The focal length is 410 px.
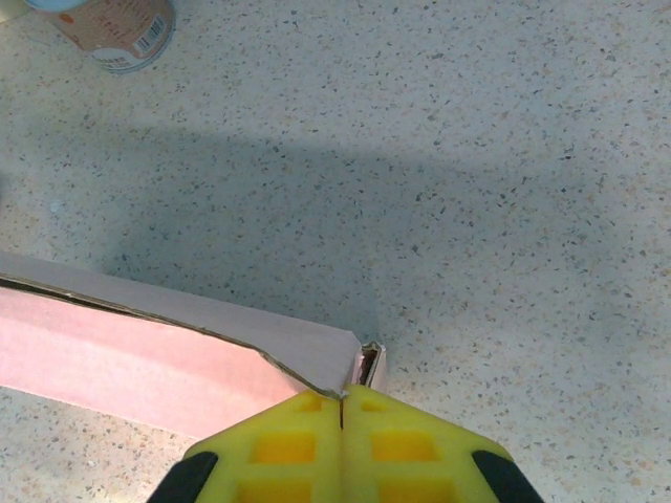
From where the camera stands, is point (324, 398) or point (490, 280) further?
point (490, 280)

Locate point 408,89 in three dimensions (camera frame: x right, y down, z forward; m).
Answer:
(0.046, -0.106, 0.262)

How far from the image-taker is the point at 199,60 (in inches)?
11.64

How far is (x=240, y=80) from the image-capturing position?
286mm

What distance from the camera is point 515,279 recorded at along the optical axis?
22.6 cm

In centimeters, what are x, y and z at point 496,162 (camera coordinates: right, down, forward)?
(9.4, -5.5, 24.1)

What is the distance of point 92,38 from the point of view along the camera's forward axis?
0.27m

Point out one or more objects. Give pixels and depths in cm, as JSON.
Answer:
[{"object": "can", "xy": [113, 26], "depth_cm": 26.7}]

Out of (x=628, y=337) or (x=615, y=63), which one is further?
(x=615, y=63)

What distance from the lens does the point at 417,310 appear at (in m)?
0.23

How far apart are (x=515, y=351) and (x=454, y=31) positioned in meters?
0.20

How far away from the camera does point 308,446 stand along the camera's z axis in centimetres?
7.1

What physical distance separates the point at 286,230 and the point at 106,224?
0.13 m

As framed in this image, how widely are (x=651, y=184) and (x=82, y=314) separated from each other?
0.891 feet

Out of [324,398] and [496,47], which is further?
[496,47]

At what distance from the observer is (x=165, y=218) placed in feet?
0.89

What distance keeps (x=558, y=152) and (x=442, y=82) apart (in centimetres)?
8.2

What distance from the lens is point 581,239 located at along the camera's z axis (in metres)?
0.22
